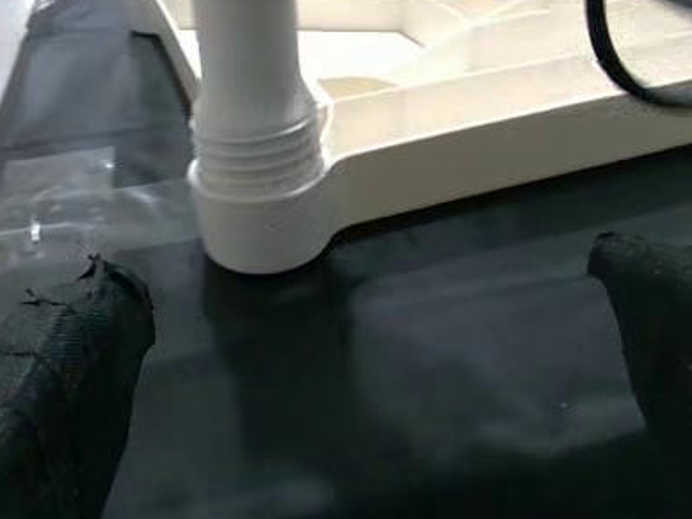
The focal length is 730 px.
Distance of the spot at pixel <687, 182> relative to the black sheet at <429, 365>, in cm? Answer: 16.2 centimeters.
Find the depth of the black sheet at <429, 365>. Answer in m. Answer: 0.245 meters.
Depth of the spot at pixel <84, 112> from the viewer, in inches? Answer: 16.7 inches.
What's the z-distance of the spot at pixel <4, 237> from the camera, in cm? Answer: 32.0 centimeters.
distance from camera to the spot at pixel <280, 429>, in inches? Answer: 9.0 inches.
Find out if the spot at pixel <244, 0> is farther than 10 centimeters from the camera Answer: Yep.
